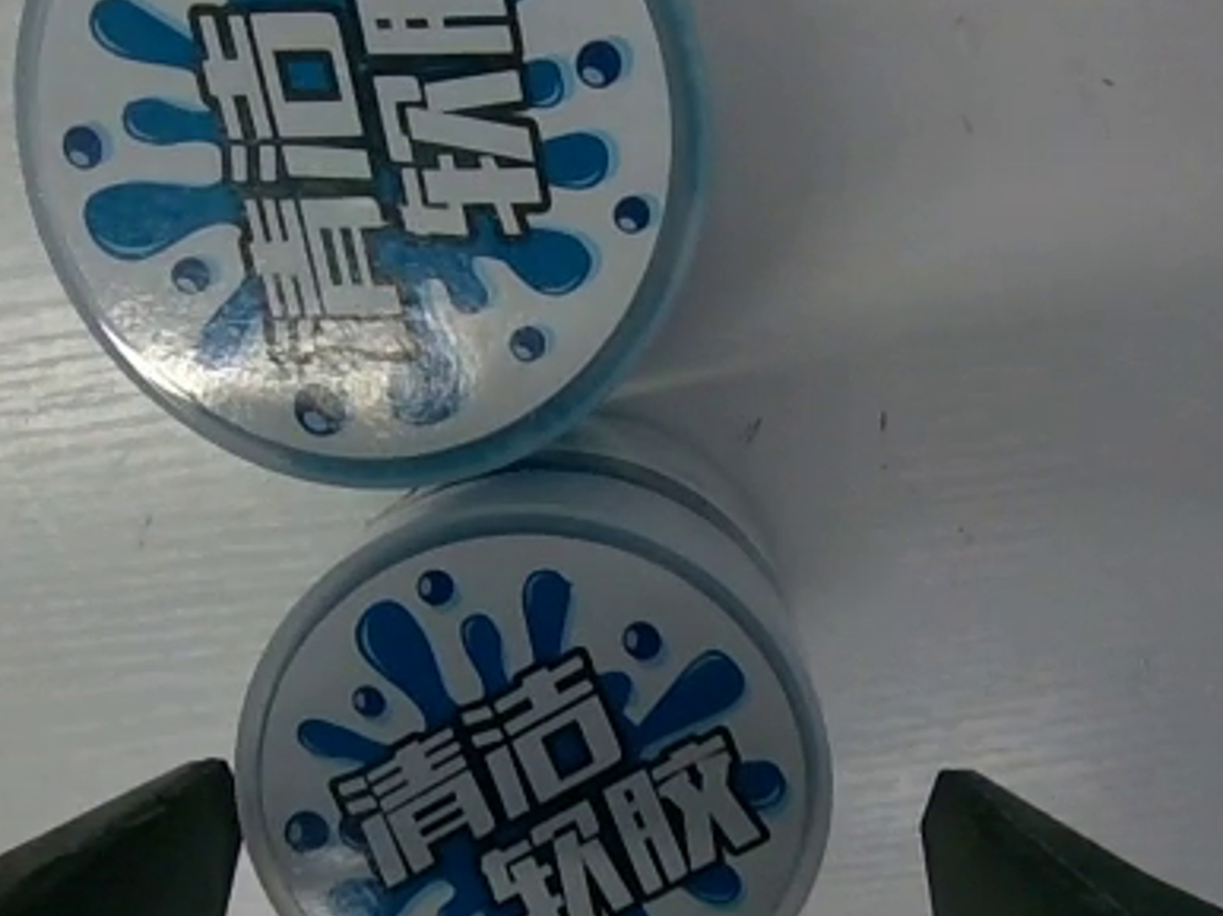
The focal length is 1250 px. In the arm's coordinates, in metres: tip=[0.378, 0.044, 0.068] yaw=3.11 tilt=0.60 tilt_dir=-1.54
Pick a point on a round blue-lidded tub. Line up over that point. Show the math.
Round blue-lidded tub: at (359, 141)
Going straight down, the gripper lands at: (574, 797)
Offset right in the image ≈ -0.017 m
Offset up in the image ≈ 0.072 m
Image right, in the arm's axes = (cos(yaw), sin(yaw)) = (cos(3.11), sin(3.11)) = (-1.000, 0.032)
Image up, in the arm's axes = (-sin(yaw), cos(yaw)) = (-0.032, -1.000)
Move = offset right * image right + offset up * image up = -0.017 * (-1.000, 0.032) + 0.072 * (-0.032, -1.000) = (0.015, -0.073) m
New position = tip + move = (0.378, 0.044) + (0.015, -0.073) = (0.393, -0.029) m
Length of the move = sqrt(0.015^2 + (-0.073)^2) = 0.075 m
Lined up before moving (within 0.02 m)? 0.075 >= 0.02, so no
